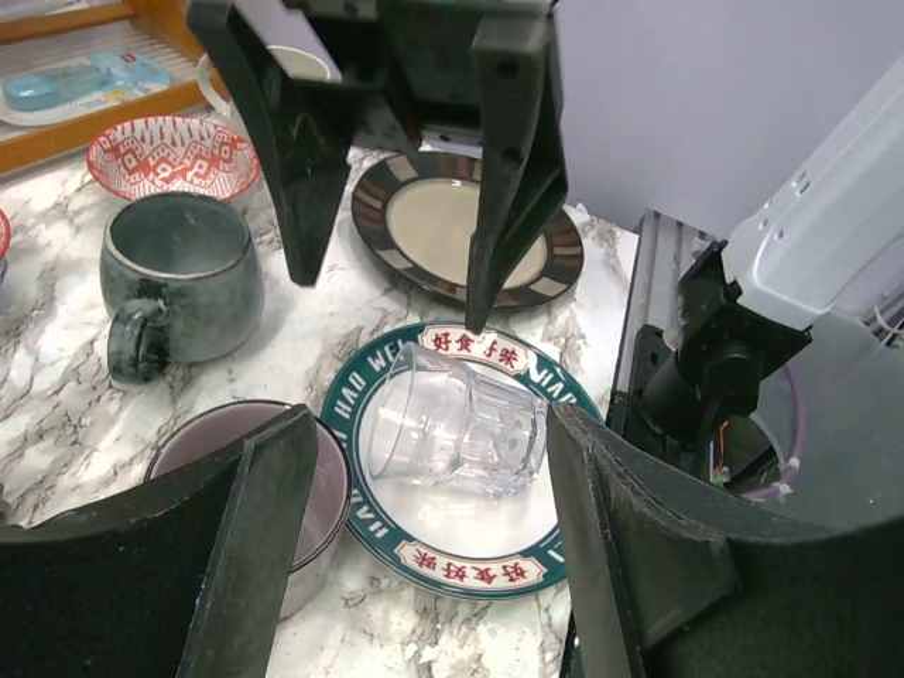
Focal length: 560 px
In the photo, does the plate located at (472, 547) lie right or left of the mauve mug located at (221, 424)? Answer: right
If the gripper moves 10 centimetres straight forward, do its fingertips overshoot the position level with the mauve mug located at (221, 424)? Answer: yes
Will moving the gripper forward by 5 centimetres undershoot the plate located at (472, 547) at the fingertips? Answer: no
